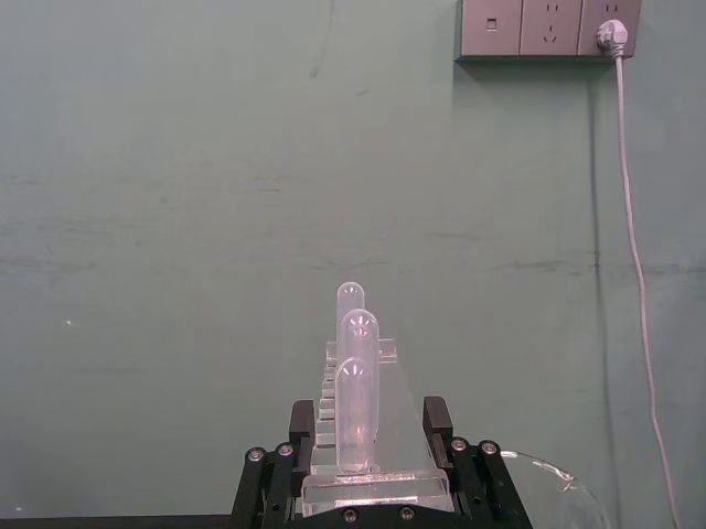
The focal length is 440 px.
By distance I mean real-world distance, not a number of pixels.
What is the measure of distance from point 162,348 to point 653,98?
0.875 meters

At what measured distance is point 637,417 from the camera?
0.767 meters

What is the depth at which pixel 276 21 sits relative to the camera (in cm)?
62.7

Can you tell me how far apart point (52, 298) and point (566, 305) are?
2.764ft

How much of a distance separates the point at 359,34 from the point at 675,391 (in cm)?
79.7

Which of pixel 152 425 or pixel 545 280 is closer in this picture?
pixel 545 280

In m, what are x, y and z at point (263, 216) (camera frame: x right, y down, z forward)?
(-0.138, -0.077, 0.679)

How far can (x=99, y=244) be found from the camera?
2.253 ft

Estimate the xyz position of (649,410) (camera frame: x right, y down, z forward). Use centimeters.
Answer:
(52.8, 25.7, 76.3)

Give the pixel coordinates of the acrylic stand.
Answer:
[365,470]

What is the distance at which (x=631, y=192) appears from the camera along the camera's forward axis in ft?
2.242

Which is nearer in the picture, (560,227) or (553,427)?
(560,227)

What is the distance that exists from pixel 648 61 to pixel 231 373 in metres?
0.821

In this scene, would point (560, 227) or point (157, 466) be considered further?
point (157, 466)

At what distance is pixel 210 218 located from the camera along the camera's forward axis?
0.680 metres

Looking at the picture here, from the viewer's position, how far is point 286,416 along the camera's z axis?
29.98 inches

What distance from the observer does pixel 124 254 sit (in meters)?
0.690

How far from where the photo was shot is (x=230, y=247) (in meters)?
0.690
